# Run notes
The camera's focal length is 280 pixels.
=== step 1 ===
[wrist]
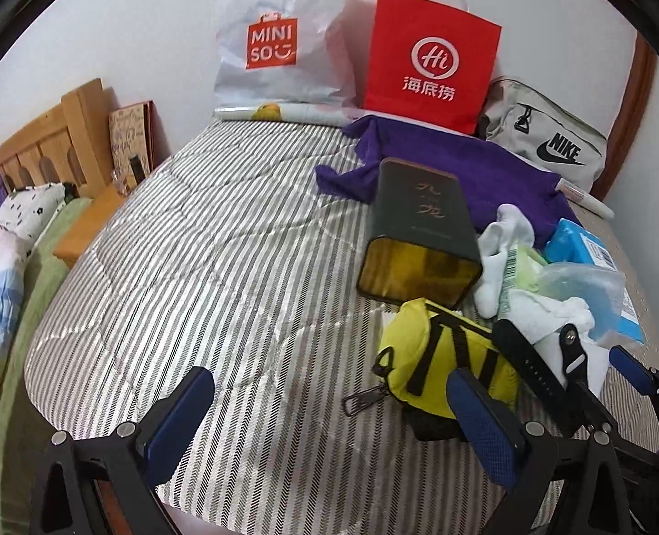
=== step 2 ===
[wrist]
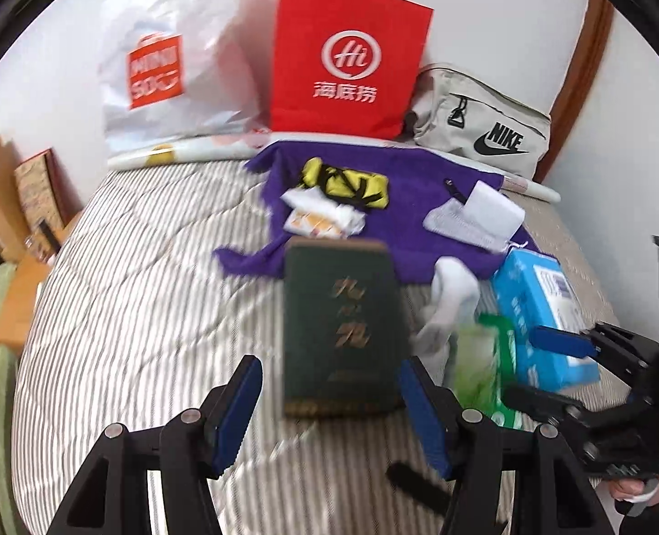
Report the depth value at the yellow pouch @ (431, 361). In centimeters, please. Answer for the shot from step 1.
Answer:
16.5
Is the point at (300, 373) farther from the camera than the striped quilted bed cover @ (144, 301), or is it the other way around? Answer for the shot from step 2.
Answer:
striped quilted bed cover @ (144, 301)
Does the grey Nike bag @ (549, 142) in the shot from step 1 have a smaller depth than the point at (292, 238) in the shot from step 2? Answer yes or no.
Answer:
No.
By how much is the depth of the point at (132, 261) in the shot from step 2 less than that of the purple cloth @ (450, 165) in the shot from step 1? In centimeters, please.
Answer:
13.9
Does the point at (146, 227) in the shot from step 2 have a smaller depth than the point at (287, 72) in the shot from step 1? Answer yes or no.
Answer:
Yes.
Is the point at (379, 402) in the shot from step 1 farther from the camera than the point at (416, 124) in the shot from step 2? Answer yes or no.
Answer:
No.
